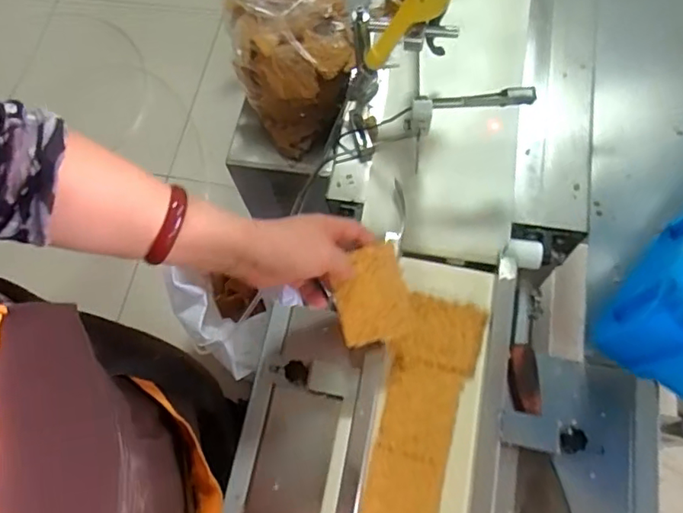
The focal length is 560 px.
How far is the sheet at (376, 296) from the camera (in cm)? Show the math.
Endpoints: (372, 242), (372, 345)
True size ≈ 9.9 cm
Size in pixels = 345 - 242 = 103 px
Depth = focal length · true size / size in pixels = 560 · 9.9 / 103 = 53.8 cm
